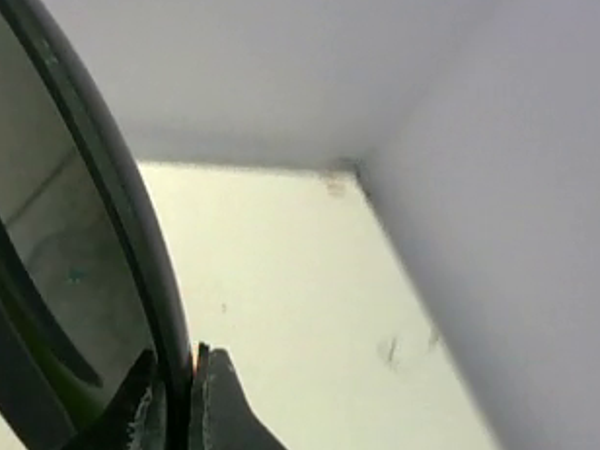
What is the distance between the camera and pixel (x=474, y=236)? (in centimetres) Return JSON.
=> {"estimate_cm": 93.9}
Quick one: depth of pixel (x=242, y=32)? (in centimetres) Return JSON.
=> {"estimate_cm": 74.7}
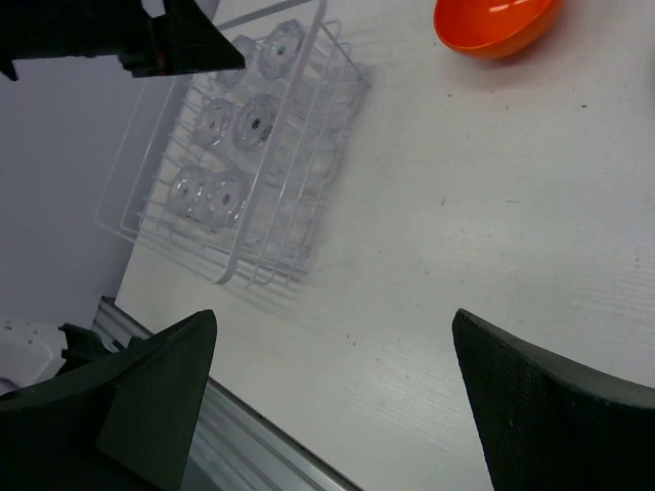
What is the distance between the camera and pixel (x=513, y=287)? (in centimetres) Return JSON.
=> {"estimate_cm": 31.3}
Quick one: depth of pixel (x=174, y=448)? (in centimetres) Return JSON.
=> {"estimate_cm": 11.0}
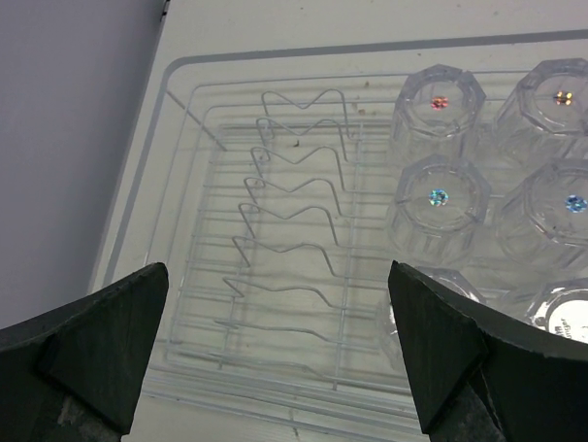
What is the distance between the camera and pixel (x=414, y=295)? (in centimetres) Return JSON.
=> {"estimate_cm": 12.0}
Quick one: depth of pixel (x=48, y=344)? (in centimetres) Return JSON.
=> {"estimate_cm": 7.8}
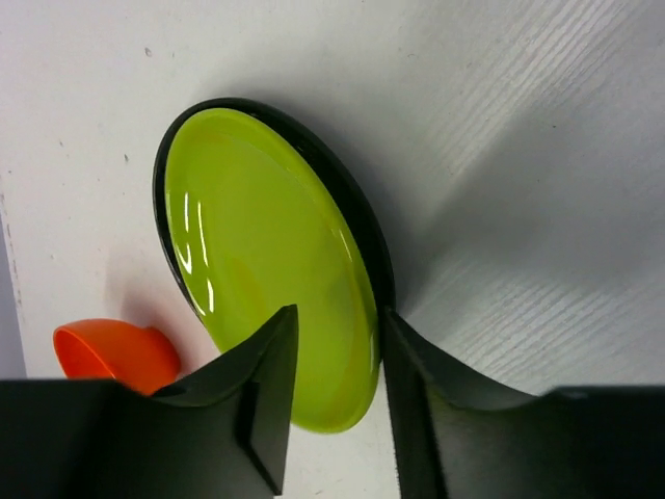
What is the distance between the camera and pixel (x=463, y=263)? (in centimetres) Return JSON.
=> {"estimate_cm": 15.4}
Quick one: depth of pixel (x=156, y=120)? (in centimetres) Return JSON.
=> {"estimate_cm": 22.3}
